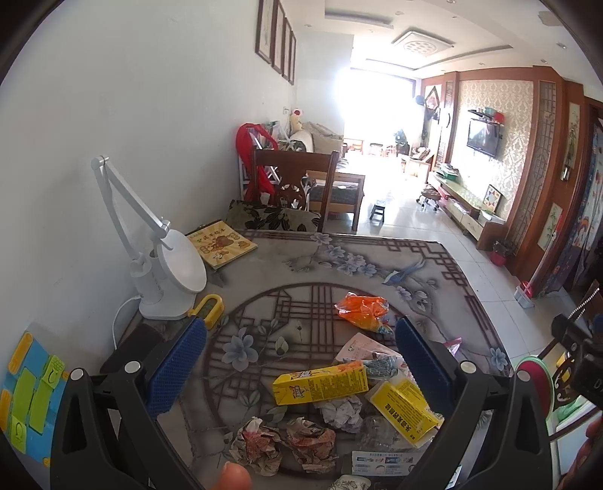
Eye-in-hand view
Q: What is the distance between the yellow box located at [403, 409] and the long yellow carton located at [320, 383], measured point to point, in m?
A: 0.123 m
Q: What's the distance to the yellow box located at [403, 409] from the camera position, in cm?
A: 23.7 cm
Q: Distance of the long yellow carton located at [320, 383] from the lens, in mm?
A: 281 mm
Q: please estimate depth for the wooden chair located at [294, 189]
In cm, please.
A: 107.7 cm
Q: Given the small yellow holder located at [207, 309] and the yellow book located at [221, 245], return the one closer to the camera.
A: The small yellow holder
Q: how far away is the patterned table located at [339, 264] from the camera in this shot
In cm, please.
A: 62.4 cm
